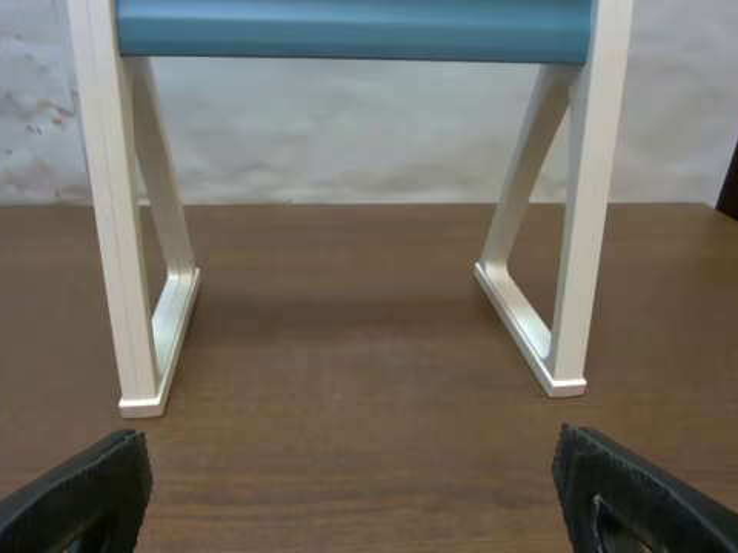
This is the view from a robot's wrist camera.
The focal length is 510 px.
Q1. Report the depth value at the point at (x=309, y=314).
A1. Roughly 0.429 m.

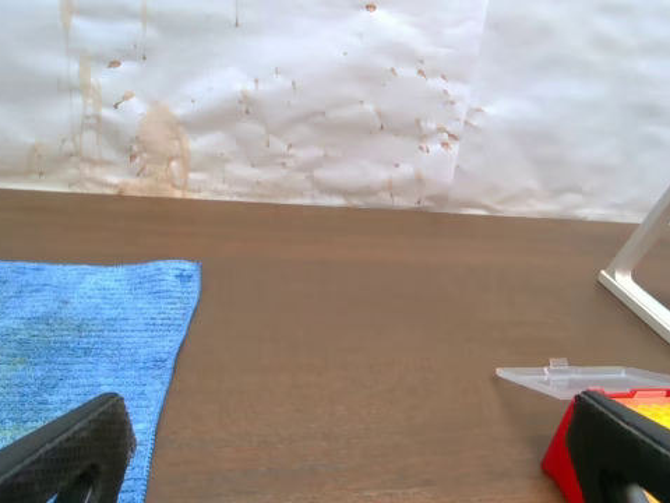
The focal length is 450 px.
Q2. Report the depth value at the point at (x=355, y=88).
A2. Roughly 0.567 m.

